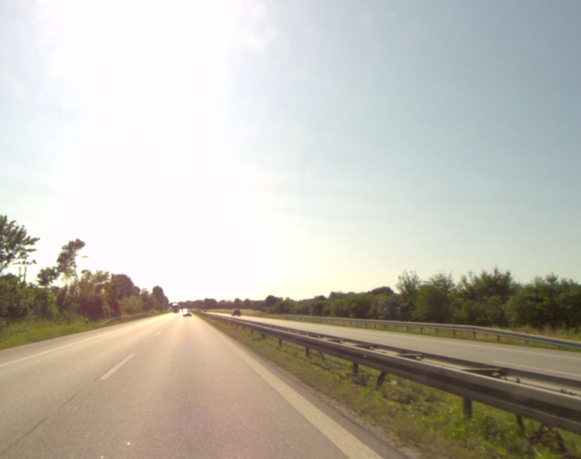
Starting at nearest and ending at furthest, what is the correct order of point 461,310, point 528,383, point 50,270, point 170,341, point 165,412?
point 165,412 → point 528,383 → point 170,341 → point 461,310 → point 50,270

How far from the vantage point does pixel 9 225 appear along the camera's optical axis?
31.8m

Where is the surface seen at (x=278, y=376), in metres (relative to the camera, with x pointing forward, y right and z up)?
(10.95, -0.34, -3.43)

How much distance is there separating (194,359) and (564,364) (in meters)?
11.4

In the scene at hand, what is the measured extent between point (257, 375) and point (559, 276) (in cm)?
3221

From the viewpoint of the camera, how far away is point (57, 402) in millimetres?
7574

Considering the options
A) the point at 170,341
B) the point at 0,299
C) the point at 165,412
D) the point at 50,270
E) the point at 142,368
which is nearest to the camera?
the point at 165,412

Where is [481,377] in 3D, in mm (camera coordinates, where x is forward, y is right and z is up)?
(11861, 4259, -3509)

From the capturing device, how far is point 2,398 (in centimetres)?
783

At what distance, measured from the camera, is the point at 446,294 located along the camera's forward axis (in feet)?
172

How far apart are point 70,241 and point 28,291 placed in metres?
26.3

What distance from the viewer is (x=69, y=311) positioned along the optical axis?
146ft

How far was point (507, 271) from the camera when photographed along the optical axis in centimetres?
4844

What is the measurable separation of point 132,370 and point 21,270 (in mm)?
30240

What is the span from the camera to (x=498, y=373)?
511 inches

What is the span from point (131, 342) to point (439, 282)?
125 ft

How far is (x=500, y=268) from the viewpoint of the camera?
4874 cm

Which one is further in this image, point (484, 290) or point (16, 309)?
point (484, 290)

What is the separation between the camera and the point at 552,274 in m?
38.0

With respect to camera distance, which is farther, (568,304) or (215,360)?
(568,304)

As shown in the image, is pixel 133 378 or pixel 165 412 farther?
pixel 133 378

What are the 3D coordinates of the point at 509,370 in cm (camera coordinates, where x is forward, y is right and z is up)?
(1397, 566, -390)

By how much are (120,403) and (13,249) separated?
3010 centimetres
